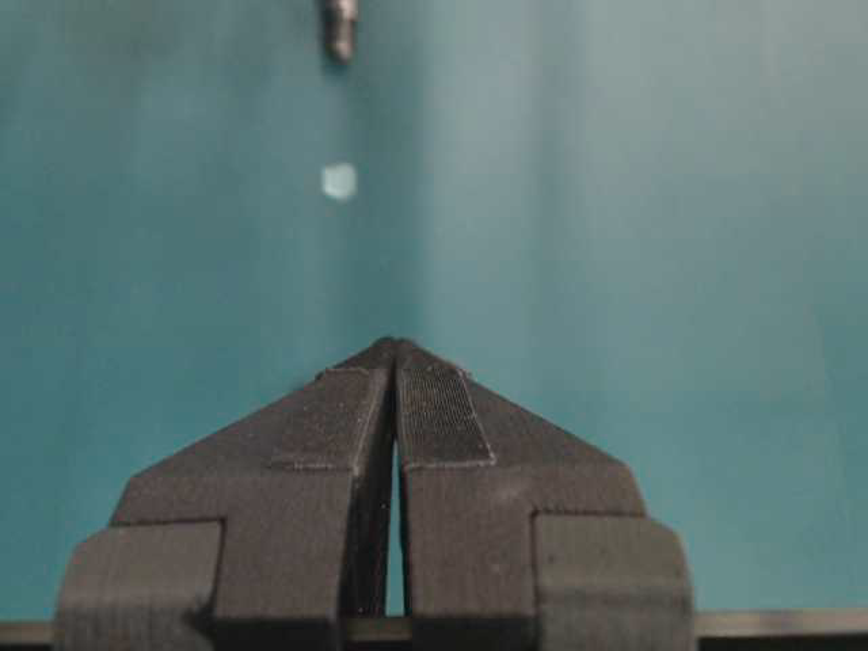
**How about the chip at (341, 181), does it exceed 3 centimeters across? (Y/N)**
N

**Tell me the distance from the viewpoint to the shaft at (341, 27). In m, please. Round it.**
about 0.35 meters

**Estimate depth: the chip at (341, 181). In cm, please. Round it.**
about 32 centimeters

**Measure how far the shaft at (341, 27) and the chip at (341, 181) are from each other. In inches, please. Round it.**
about 3 inches

